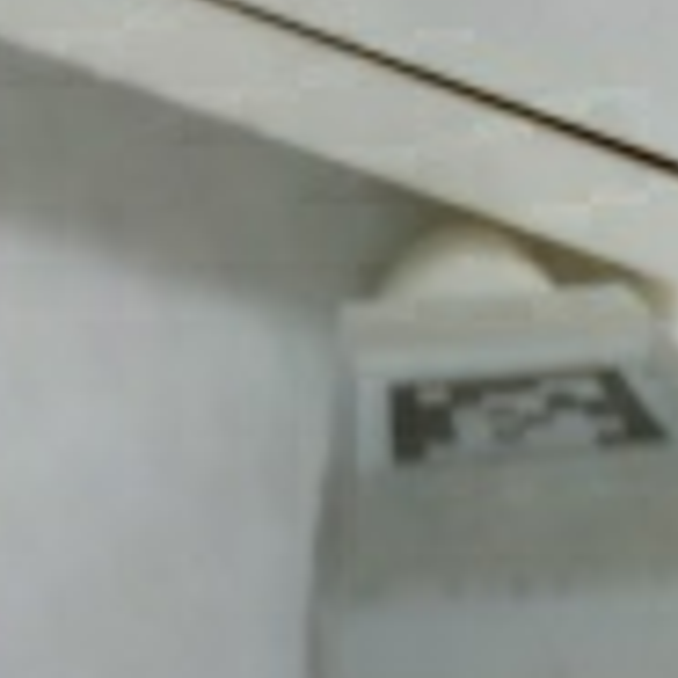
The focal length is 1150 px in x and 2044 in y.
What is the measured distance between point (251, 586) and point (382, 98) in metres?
0.05

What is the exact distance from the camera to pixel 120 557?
0.523 feet

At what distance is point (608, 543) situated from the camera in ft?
0.21

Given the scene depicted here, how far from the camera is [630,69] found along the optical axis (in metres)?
0.12

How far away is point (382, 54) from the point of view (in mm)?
127

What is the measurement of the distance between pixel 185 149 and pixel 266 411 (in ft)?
0.07

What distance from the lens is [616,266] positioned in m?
0.13

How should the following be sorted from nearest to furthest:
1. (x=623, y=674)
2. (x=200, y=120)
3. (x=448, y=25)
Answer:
(x=623, y=674), (x=448, y=25), (x=200, y=120)

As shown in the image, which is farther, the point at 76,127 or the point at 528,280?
the point at 76,127

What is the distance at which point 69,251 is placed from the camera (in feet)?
0.51

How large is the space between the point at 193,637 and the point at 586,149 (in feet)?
0.22

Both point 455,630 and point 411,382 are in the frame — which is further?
point 411,382

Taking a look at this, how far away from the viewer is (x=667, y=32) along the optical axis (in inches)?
4.85

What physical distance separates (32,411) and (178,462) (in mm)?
19

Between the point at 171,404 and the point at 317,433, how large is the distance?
0.02m

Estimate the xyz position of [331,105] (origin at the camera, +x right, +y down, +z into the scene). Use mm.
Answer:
(-1, -14, 126)

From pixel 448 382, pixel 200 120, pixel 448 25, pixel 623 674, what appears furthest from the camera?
pixel 200 120

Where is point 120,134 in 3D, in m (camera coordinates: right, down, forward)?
(-0.028, -0.015, 0.155)

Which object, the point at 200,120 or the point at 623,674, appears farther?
the point at 200,120

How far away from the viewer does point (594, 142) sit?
0.13m

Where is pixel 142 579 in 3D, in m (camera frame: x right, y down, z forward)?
(-0.026, 0.018, 0.160)

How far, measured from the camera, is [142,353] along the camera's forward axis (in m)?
0.16
